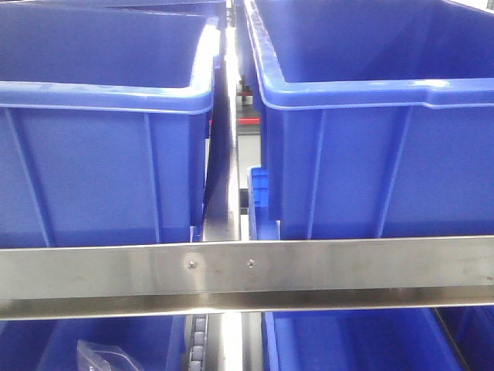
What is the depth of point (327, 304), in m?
0.416
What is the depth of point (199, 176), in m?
0.363
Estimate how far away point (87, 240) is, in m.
0.365
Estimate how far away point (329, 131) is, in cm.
30.8
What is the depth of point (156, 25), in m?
0.570
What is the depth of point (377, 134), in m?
0.314
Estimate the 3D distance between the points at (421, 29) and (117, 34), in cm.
53.9
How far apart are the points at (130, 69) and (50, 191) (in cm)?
32.5
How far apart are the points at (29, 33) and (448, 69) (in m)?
0.657
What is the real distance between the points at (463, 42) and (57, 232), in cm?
62.7
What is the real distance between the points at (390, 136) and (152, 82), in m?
0.418
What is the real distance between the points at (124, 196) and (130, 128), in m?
0.068
